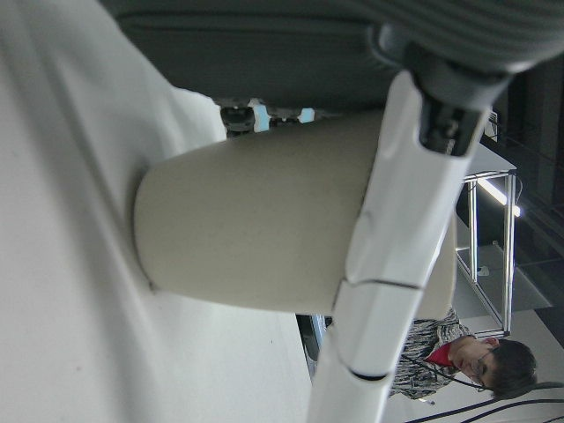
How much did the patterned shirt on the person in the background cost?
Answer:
Can't tell its price from a photo.
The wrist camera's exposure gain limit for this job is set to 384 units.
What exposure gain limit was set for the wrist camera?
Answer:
The exposure gain limit is set to 384 units.
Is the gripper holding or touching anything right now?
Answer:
It seems to be at a beige cup.
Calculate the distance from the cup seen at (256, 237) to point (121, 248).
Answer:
5.3 centimeters
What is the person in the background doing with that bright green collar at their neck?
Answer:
The collar is red, not green.
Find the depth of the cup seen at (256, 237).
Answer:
11.8 centimeters
